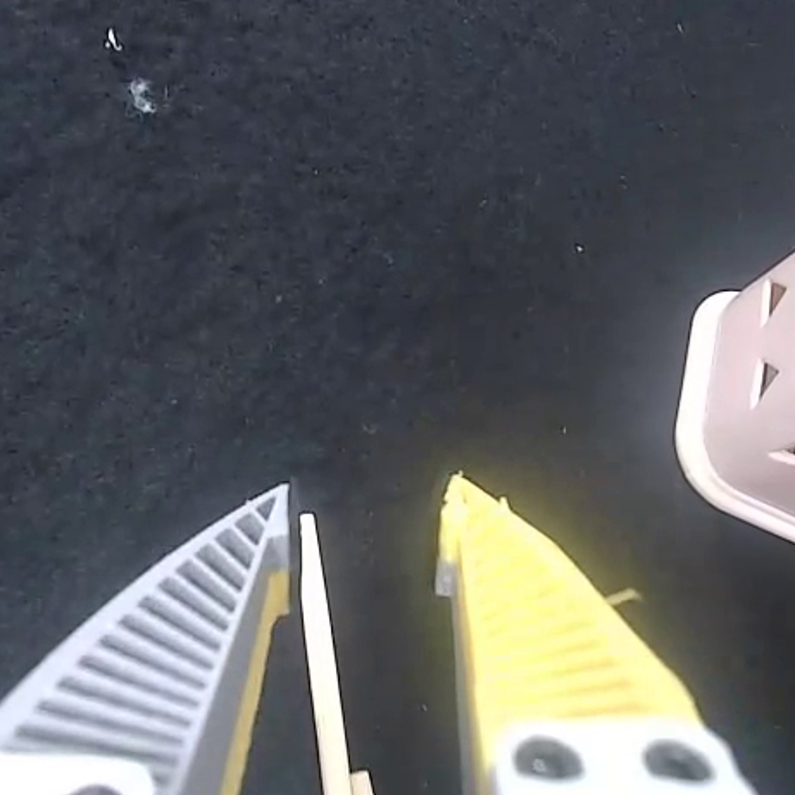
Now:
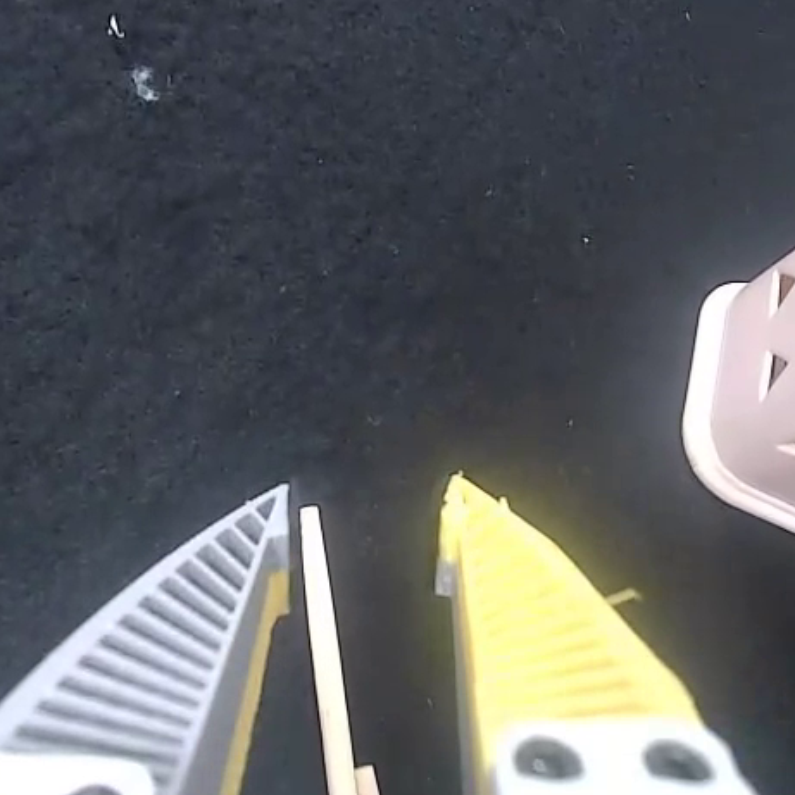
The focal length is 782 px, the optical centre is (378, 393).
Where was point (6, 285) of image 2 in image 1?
[4, 295]
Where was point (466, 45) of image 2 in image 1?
[460, 57]
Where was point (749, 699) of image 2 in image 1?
[742, 704]
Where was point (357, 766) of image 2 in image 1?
[353, 772]
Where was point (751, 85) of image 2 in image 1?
[742, 95]
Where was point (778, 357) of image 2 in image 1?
[769, 365]
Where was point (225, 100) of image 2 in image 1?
[221, 112]
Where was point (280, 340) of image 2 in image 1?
[276, 349]
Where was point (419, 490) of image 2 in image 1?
[417, 494]
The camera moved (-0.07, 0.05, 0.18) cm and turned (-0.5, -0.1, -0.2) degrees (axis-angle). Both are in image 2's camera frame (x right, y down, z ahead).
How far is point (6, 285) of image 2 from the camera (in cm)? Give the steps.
In image 1: (4, 295)
Lens distortion: small
Corrected for the turn = (4, 295) rotated by (0.5, 0.1, 0.2) degrees = (6, 287)
Shift in y = 287 - 285 = 2 px, too small to triangulate
Estimated depth ≈ 18.7 cm
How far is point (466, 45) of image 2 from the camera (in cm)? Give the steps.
In image 1: (460, 57)
Lens distortion: small
Corrected for the turn = (460, 57) rotated by (0.5, 0.1, 0.2) degrees = (463, 49)
Shift in y = 49 - 45 = 4 px, too small to triangulate
Estimated depth ≈ 25.9 cm
